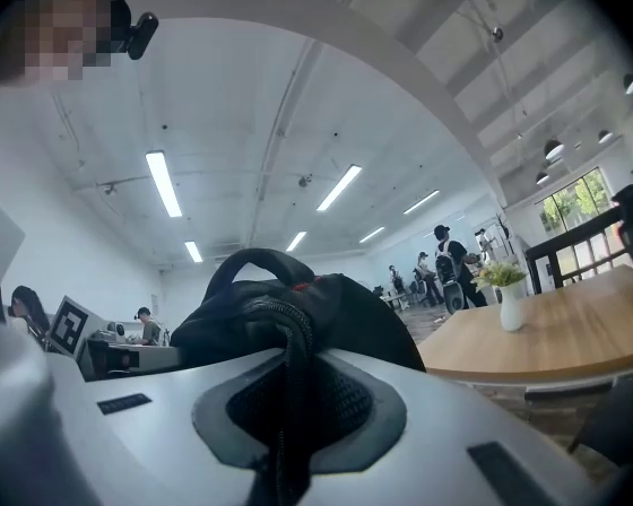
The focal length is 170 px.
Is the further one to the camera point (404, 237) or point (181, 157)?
point (404, 237)

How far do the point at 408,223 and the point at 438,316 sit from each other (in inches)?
132.10

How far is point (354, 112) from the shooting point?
2.35 m

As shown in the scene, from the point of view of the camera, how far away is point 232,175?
2.63 m

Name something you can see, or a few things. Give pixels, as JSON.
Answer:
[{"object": "corded strap", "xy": [287, 416]}, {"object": "bag", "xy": [338, 313]}]

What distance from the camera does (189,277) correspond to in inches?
176.41

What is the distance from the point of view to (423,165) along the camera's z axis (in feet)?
13.45

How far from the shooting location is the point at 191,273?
178.69 inches

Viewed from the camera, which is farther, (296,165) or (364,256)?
(364,256)

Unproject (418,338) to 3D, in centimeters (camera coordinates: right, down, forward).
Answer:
(187.5, 150.9, 266.2)

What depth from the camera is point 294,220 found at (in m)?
5.08

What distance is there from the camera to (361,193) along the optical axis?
479.3cm

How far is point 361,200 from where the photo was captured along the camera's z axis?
5.16 meters

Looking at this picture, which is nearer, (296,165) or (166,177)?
(166,177)

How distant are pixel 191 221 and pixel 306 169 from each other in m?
2.74

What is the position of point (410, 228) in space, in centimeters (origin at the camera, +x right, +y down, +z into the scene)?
(321.3, -84.9, 549.0)

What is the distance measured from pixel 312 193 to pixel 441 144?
344.3cm

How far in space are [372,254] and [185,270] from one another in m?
6.67
